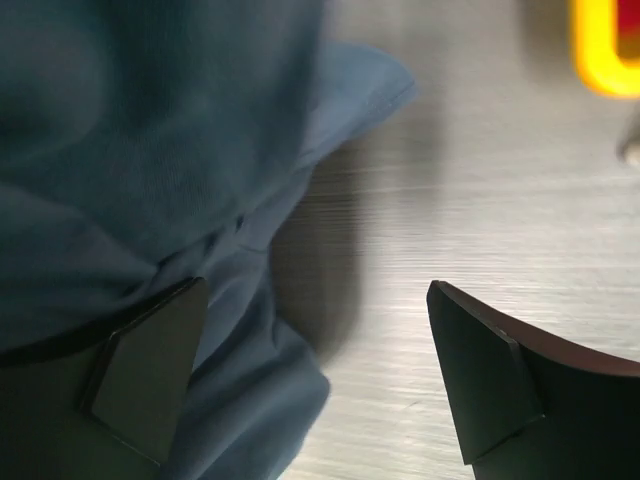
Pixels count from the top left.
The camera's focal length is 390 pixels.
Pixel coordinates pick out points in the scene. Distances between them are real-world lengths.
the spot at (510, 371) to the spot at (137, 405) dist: 8.8cm.
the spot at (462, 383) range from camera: 11.4cm.
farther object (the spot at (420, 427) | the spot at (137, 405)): The spot at (420, 427).
